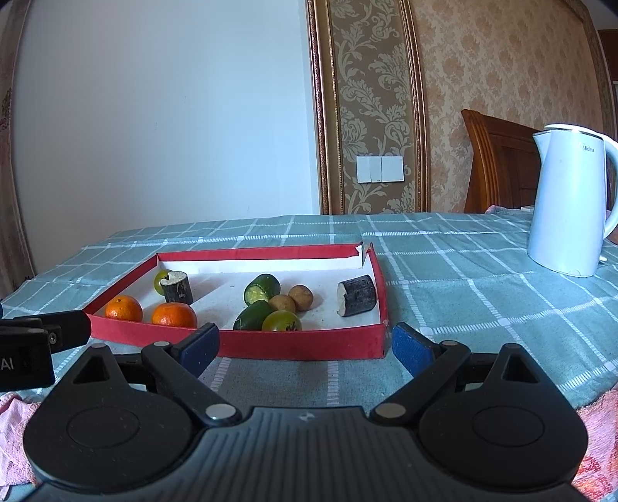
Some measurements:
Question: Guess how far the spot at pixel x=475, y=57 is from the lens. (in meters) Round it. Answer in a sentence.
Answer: The distance between the lens and the spot at pixel x=475, y=57 is 0.87 meters.

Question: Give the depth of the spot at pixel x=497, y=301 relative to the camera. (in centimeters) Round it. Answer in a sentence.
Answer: In this image, the depth of the spot at pixel x=497, y=301 is roughly 27 centimeters.

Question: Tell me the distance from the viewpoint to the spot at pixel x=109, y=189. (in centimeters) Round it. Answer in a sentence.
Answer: The camera sees the spot at pixel x=109, y=189 at a depth of 82 centimeters.

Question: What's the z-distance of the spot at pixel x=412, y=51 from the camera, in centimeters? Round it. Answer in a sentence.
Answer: The depth of the spot at pixel x=412, y=51 is 78 centimeters.

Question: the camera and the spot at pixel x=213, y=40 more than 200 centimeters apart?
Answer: No.

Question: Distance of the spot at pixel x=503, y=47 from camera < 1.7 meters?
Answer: Yes.

